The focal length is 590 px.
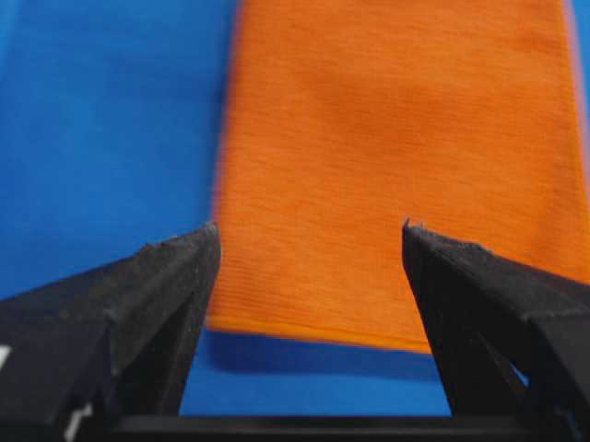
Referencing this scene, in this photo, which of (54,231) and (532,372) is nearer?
(532,372)

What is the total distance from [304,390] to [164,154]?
112 mm

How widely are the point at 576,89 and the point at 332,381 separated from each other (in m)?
0.165

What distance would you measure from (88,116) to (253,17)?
8.5 centimetres

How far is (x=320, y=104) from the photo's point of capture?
0.822 ft

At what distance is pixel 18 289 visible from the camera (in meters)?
0.229

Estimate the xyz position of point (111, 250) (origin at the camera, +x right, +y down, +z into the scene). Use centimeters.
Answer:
(-6.9, 1.3, 23.4)

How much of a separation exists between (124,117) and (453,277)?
18.2 centimetres

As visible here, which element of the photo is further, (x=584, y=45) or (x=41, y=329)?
(x=584, y=45)

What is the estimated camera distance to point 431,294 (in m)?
0.130

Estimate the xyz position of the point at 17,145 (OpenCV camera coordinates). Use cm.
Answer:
(-11.4, -3.1, 25.0)

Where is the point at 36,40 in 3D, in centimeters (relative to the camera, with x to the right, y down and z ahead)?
(-11.4, -8.1, 26.8)

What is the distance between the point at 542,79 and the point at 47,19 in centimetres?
22.6

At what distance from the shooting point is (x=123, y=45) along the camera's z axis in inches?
10.50

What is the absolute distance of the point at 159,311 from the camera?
0.102 meters

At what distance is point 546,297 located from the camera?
0.089m

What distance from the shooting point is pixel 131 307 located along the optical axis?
8.8 cm

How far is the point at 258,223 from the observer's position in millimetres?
233

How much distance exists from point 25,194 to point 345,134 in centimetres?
13.5

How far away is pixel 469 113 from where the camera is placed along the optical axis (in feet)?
0.819

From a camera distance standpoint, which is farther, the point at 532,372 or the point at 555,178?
the point at 555,178
